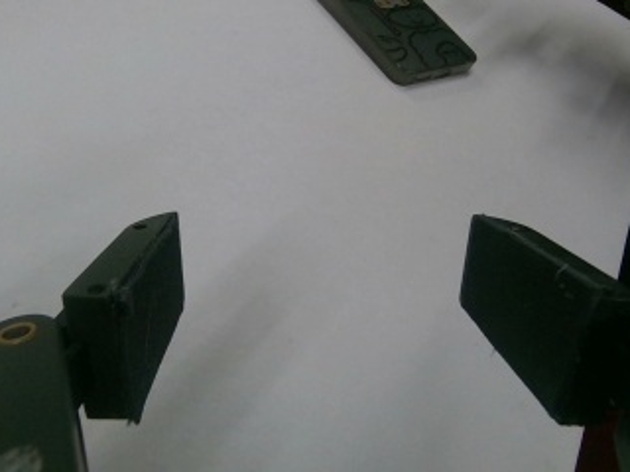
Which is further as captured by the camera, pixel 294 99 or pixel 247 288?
pixel 294 99

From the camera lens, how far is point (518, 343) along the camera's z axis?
86 millimetres

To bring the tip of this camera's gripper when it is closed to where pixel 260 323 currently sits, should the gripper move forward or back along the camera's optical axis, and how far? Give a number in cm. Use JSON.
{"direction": "forward", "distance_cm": 4.5}

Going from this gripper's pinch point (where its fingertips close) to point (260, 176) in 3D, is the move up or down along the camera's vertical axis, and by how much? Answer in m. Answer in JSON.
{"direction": "up", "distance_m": 0.030}

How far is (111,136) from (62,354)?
14.4 cm

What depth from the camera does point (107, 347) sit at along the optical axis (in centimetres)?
6.6

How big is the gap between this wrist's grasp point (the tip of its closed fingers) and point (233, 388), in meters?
0.06

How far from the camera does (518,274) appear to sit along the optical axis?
8.6 cm

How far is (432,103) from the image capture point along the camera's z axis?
27.4 cm

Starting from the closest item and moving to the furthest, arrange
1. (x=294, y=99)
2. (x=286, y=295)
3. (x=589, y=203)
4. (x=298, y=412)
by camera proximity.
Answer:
1. (x=298, y=412)
2. (x=286, y=295)
3. (x=294, y=99)
4. (x=589, y=203)

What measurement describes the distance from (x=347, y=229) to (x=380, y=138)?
0.07 meters

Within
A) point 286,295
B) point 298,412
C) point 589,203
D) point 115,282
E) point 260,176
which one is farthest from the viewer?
point 589,203

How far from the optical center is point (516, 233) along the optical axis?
0.09 meters

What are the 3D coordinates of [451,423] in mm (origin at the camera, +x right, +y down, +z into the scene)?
(51, 70, 164)

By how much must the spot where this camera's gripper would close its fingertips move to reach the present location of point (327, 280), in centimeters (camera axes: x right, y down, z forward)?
(0.4, 1.6, 6.6)

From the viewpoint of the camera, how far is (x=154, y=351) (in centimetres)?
8.1

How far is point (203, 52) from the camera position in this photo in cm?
22.8

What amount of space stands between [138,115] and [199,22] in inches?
3.37

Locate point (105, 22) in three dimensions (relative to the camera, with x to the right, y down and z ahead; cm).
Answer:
(-11.0, -11.2, 21.4)

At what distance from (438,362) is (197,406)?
9.6 cm

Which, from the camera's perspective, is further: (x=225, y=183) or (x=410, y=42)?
(x=410, y=42)

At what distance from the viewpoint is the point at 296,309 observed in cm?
16.6

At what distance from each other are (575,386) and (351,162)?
16.0 cm

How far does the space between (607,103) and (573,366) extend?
35.5 centimetres

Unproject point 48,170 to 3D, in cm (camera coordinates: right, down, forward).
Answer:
(-10.5, -2.6, 15.9)

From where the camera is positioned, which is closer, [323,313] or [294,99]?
[323,313]

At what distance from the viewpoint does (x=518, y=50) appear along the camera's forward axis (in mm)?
354
